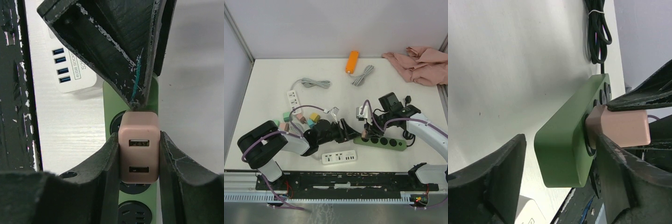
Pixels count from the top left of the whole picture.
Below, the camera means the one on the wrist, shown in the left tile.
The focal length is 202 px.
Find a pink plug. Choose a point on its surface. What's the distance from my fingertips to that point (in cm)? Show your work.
Where the fingertips would meet: pixel (139, 135), depth ≈ 15.0 cm
Pink plug: pixel (139, 149), depth ≈ 12.3 cm
Ahead = object depth - fingertip depth = 12.3 - 15.0 = -2.7 cm
Right of the fingertips ≈ 0.0 cm
Down from the fingertips ≈ 0.6 cm
Straight-line distance = √(ahead² + right² + down²) = √((-2.7)² + 0.0² + 0.6²) = 2.8 cm
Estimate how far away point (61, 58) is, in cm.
21.9
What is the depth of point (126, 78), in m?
0.139
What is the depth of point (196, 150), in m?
0.246
